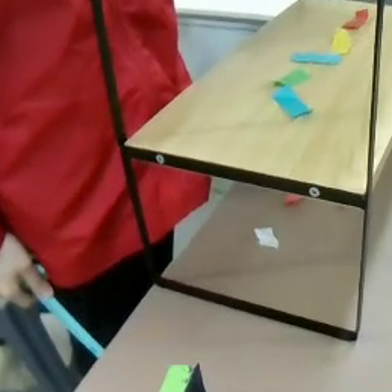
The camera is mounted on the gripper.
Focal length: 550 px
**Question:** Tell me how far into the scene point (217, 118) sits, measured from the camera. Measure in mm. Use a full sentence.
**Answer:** Point (217, 118) sits 456 millimeters from the camera.

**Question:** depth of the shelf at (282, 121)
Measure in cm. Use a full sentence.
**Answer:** Looking through the camera, the shelf at (282, 121) is about 44.1 centimeters away.

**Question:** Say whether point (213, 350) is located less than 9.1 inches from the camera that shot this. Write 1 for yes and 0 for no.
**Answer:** 0

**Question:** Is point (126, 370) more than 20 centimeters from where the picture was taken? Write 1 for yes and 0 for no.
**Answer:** 1

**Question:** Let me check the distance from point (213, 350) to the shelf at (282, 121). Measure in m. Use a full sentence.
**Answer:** distance from point (213, 350) to the shelf at (282, 121) is roughly 0.204 meters

